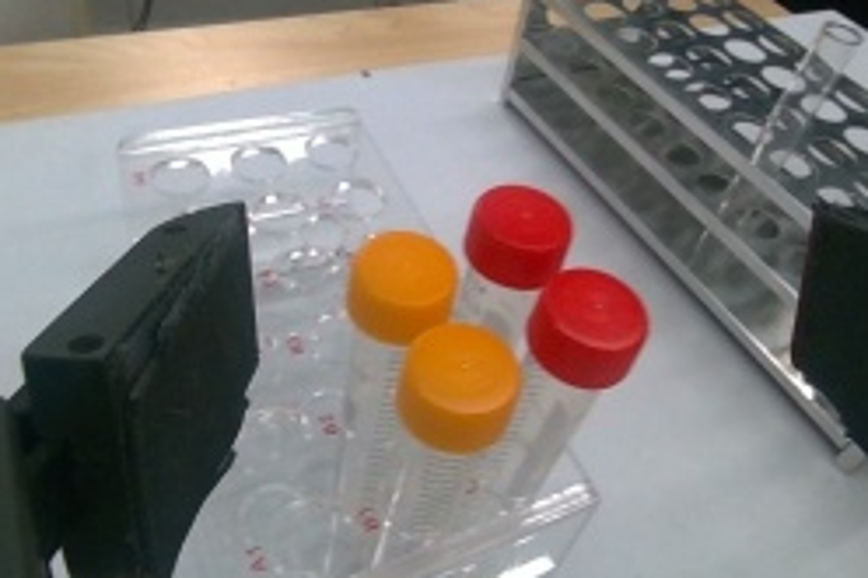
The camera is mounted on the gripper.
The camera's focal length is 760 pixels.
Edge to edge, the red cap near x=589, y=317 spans 1.9 centimetres.
